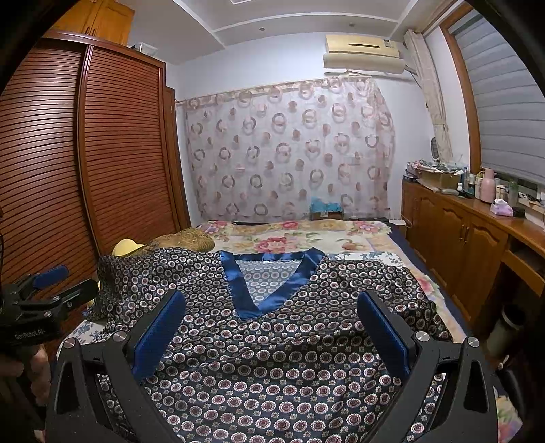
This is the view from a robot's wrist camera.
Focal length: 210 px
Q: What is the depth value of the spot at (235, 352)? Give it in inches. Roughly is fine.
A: Approx. 10 in.
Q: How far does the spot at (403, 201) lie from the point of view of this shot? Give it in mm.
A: Approx. 2011 mm.
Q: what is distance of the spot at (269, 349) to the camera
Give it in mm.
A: Approx. 261 mm.
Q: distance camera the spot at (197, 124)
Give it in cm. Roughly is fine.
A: Approx. 209 cm.
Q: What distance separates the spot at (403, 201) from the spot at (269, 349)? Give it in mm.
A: Approx. 2305 mm.
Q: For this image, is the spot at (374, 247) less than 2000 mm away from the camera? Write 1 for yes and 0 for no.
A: 1
